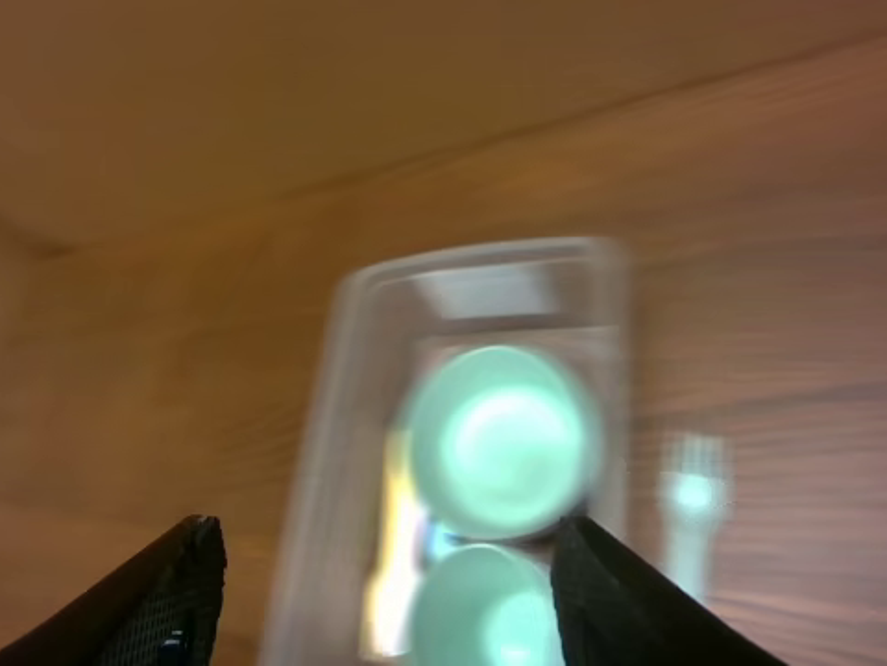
Need to move the gripper toward the container seen at column 520, row 293 — which way sideways should it go?
A. right
B. left
Answer: A.
Where is the container seen at column 520, row 293 vertically in the frame compared to the teal bowl seen at column 503, row 415, up or down?
A. up
B. down
Answer: A.
Seen in this image, does the teal bowl seen at column 503, row 415 lie right or left of the gripper?
A. right
B. left
Answer: A.
